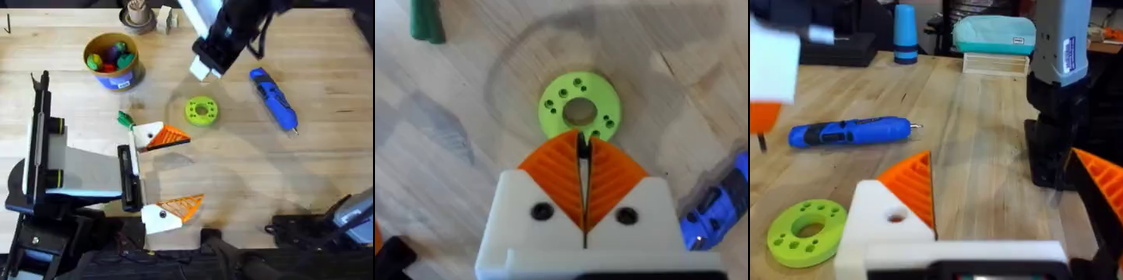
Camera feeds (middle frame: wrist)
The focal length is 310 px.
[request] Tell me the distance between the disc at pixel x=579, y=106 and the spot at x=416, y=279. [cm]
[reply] ~35 cm
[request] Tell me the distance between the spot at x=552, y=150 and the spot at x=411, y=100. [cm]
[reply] ~24 cm
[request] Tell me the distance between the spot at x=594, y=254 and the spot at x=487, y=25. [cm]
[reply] ~27 cm
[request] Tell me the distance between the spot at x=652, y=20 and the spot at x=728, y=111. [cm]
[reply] ~13 cm
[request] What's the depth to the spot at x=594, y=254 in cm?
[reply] ~11 cm
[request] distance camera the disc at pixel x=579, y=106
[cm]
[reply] ~34 cm
